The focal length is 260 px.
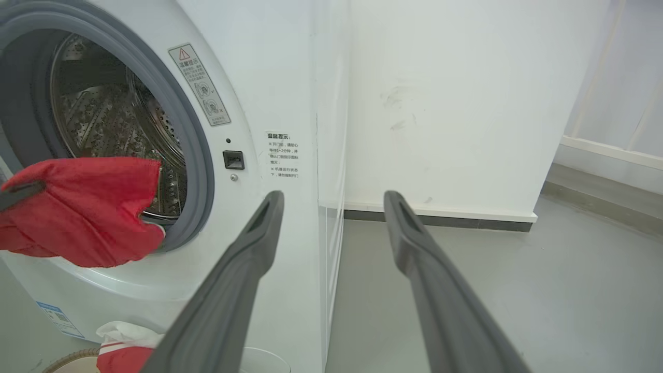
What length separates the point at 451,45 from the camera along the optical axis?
704 millimetres

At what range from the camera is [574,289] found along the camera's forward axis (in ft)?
2.283

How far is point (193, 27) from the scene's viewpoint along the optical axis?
0.221 meters

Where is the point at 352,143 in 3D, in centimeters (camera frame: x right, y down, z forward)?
(7.5, -13.4, 85.8)

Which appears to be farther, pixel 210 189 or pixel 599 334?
pixel 599 334

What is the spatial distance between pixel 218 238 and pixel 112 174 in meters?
0.145

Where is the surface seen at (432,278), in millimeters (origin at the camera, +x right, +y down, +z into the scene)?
(29, 27, 73)

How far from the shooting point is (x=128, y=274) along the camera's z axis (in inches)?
16.57

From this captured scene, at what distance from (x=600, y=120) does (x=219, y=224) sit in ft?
5.258

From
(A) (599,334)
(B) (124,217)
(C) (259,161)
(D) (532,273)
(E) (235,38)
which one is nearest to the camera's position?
(E) (235,38)

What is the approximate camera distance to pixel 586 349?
1.791 ft

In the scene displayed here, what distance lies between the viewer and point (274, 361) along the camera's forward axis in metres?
0.452

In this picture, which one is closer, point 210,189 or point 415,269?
point 415,269

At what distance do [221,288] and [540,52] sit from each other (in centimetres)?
94.4

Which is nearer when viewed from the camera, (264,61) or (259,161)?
(264,61)

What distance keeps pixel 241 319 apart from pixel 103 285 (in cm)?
52.6

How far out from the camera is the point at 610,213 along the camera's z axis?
1009 millimetres

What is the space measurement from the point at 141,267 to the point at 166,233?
0.112m

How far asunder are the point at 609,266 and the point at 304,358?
0.992 m

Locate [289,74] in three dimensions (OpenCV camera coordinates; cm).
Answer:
(-3.5, -9.5, 22.2)

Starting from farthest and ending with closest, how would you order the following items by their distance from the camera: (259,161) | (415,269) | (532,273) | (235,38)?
(532,273)
(259,161)
(235,38)
(415,269)

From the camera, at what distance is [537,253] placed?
0.830 meters

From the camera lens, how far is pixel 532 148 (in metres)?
0.789
